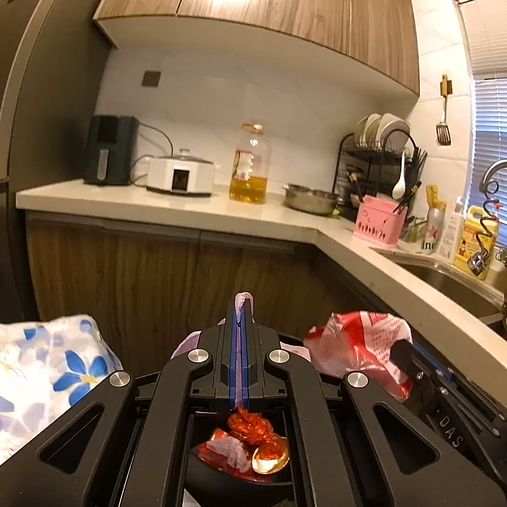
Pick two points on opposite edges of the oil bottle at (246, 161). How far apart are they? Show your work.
Real size ≈ 15.2 cm
Opposite edges: (233, 160), (269, 165)
Apparent size = √((269 − 233)² + (165 − 160)²) = 36 px
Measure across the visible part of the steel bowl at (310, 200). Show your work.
Real size ≈ 24.3 cm
Opposite edges: (284, 194), (336, 206)
Apparent size = √((336 − 284)² + (206 − 194)²) = 53 px
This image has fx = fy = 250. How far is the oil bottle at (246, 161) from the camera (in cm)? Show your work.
Distance from the camera = focal length × real size / apparent size = 250 × 15.2 / 36 = 105.6 cm
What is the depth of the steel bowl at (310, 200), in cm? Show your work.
Distance from the camera = focal length × real size / apparent size = 250 × 24.3 / 53 = 114.6 cm
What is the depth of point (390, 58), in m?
0.768
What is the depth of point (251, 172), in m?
0.997
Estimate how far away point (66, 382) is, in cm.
24.4
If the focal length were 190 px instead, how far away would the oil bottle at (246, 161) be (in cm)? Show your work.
Distance from the camera = focal length × real size / apparent size = 190 × 15.2 / 36 = 80.2 cm
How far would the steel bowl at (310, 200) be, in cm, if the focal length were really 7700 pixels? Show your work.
Distance from the camera = focal length × real size / apparent size = 7700 × 24.3 / 53 = 3530.4 cm
